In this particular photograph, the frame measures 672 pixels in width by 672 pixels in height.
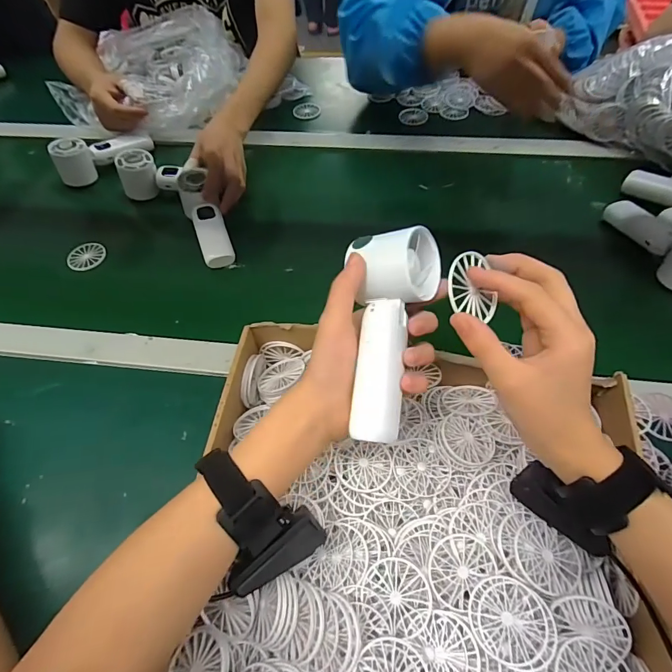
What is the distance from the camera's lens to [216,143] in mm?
584

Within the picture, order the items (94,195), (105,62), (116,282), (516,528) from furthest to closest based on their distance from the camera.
(116,282), (105,62), (94,195), (516,528)

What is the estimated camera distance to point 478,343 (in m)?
0.260

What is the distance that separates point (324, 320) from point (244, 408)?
0.512 ft

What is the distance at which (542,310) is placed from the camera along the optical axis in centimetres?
25.2

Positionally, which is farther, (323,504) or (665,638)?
(323,504)

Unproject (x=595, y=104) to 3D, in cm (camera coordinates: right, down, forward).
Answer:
(41.0, -36.6, 64.2)

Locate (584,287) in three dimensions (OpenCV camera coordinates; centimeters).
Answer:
(40.0, -7.8, 65.3)

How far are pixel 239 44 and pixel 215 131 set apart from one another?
0.432 meters

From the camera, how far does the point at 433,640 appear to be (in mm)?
282

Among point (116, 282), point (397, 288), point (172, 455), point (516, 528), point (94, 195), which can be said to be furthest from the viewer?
point (116, 282)

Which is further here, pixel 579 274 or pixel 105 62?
pixel 105 62

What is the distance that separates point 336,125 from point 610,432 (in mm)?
927

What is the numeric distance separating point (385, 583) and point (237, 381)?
8.12 inches

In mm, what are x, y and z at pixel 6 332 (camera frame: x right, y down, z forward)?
(-480, -5, 590)

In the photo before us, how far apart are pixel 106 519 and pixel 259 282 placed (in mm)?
857

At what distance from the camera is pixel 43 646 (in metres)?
0.228

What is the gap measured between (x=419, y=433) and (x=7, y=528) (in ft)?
1.303

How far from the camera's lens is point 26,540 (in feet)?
1.236

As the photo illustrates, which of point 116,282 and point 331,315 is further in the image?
point 116,282

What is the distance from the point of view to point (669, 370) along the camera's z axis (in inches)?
22.93

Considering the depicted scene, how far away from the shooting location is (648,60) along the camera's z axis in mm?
588

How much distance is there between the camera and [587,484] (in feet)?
0.855
